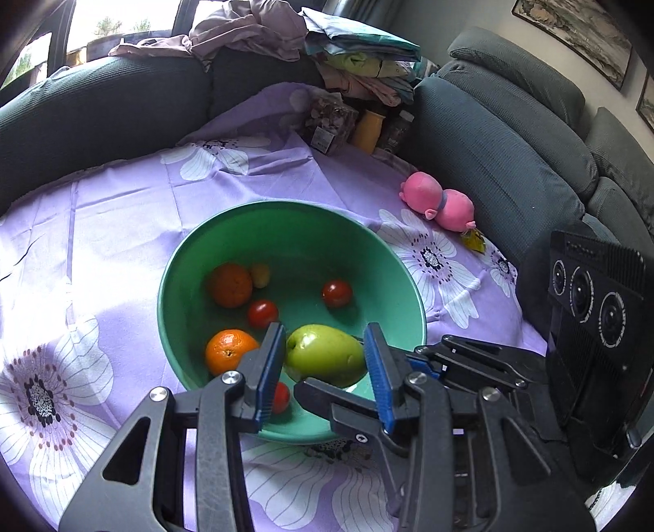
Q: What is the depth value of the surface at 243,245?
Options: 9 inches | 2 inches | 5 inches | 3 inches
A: 9 inches
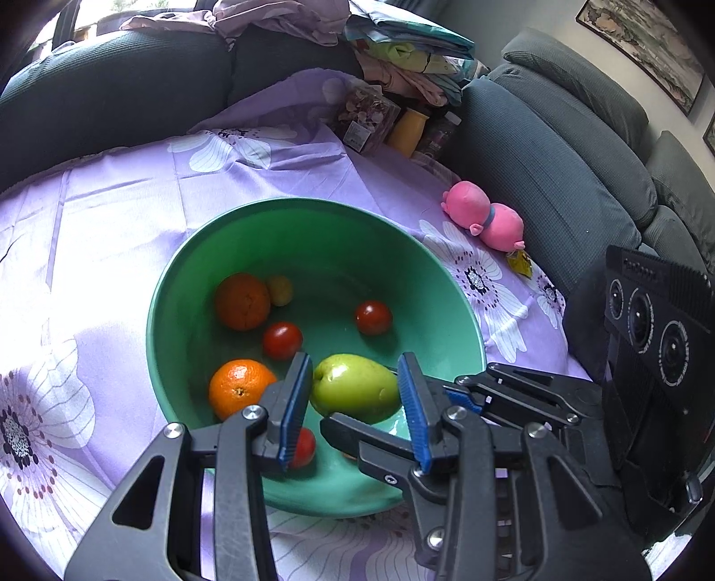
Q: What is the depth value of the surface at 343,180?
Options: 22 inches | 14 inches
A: 14 inches
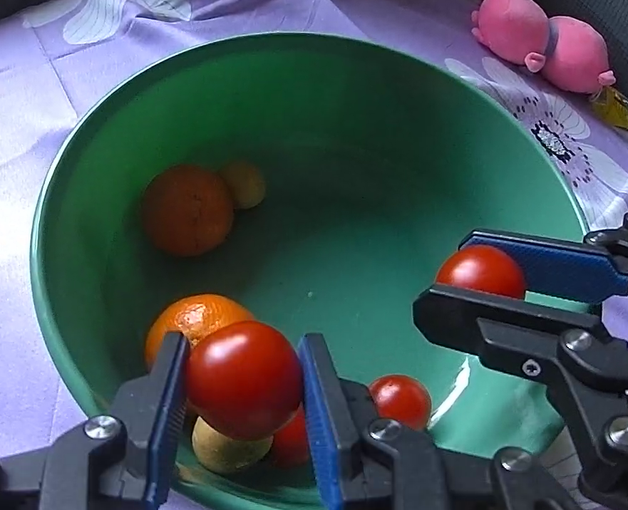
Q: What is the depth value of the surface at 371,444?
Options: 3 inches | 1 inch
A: 3 inches
